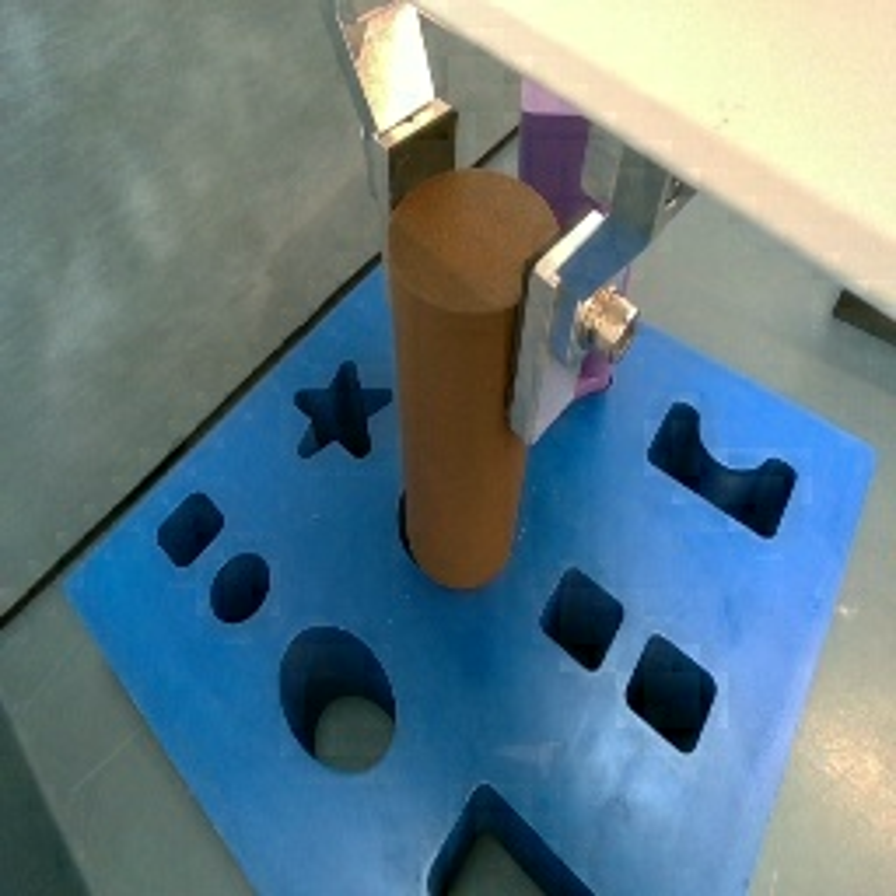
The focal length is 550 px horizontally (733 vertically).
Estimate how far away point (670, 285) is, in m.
0.35
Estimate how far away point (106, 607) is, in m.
0.20
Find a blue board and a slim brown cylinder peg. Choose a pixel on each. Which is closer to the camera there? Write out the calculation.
Blue board: at (621, 708), depth ≈ 17.3 cm
Slim brown cylinder peg: at (463, 246), depth ≈ 12.5 cm
Depths: 12.5 < 17.3
Answer: slim brown cylinder peg
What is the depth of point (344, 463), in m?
0.23
